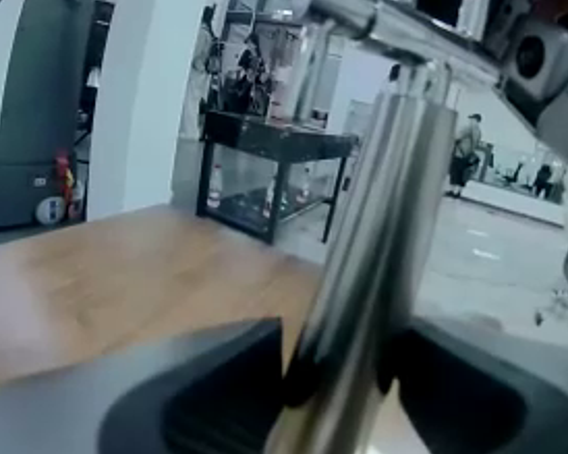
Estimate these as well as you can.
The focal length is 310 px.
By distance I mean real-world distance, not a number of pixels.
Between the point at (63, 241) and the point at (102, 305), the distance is 13.3 centimeters.
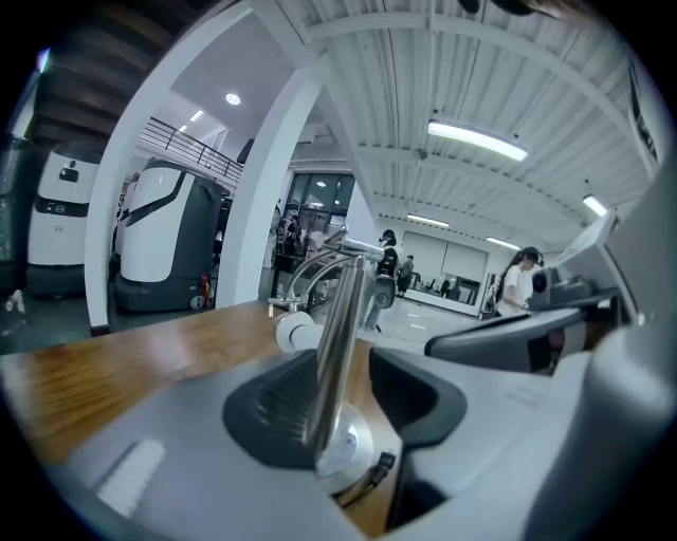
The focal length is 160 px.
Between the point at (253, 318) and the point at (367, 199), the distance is 370.6 centimeters.
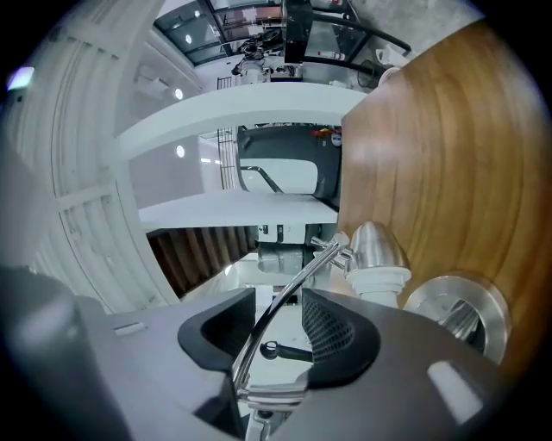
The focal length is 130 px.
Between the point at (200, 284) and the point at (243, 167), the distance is 220.3 centimeters.
